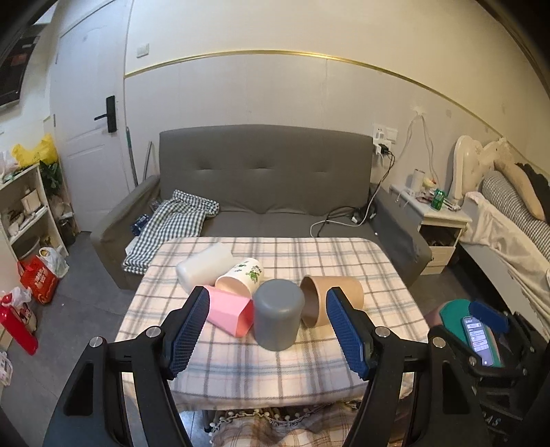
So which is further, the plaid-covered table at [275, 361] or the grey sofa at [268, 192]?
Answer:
The grey sofa.
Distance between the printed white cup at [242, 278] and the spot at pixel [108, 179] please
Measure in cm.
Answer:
Roughly 148.8 centimetres.
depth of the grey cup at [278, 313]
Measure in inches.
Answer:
Roughly 9.8 inches.
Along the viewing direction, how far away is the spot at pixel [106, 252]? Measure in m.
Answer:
Roughly 0.698 metres.
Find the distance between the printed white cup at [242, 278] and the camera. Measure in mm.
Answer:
Roughly 342 millimetres.
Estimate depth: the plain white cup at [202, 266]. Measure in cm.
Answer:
Roughly 36.9 centimetres.
